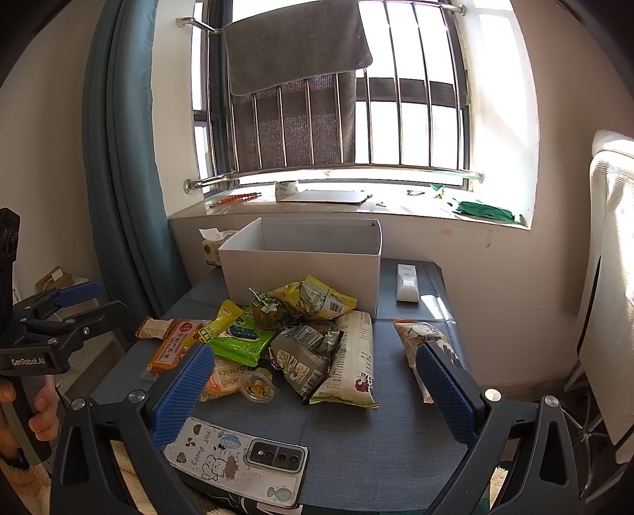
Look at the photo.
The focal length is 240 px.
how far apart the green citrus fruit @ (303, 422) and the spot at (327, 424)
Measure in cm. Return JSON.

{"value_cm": null}

Give me the depth of the grey table @ (357, 456). Measure in cm. Return JSON.

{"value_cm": 20.3}

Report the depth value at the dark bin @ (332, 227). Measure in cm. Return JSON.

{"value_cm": null}

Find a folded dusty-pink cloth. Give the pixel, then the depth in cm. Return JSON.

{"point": null, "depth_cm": null}

please estimate depth for the phone
Measure in cm. Return JSON.

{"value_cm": 18.8}

